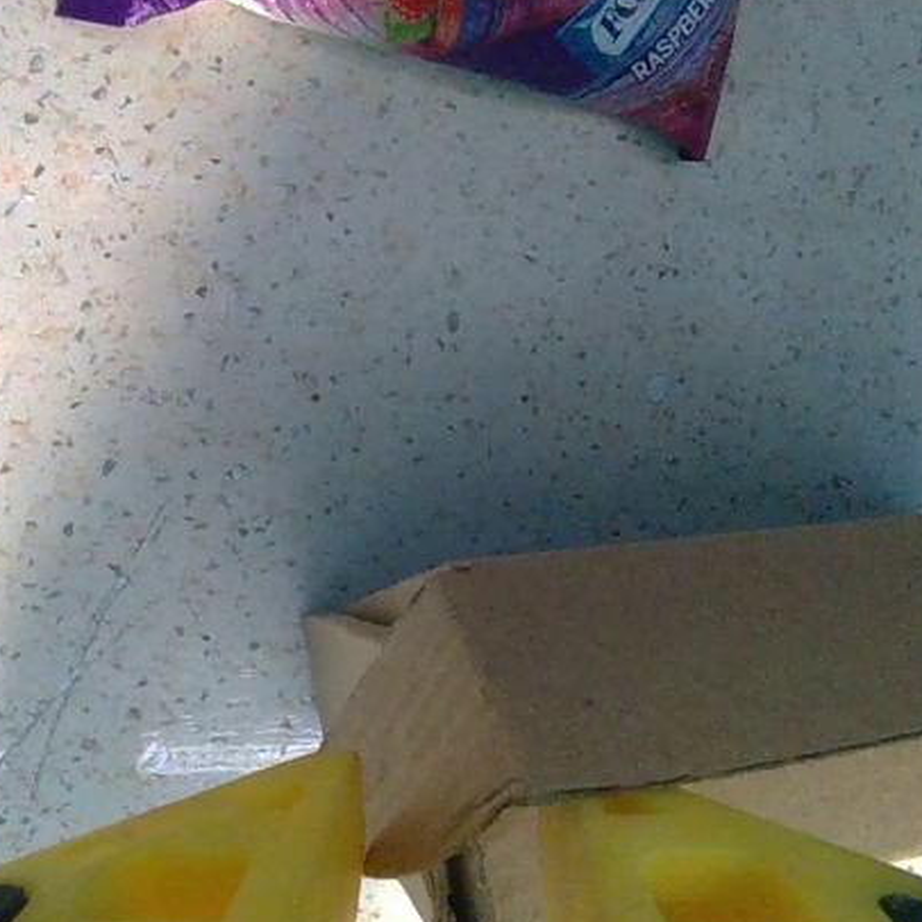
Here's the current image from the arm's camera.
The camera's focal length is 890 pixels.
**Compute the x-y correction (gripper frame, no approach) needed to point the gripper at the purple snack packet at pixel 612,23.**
3.5 cm right, 7.4 cm up

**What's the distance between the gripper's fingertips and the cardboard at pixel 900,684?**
roughly 5.6 cm

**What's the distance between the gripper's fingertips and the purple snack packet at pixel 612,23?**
roughly 17.6 cm

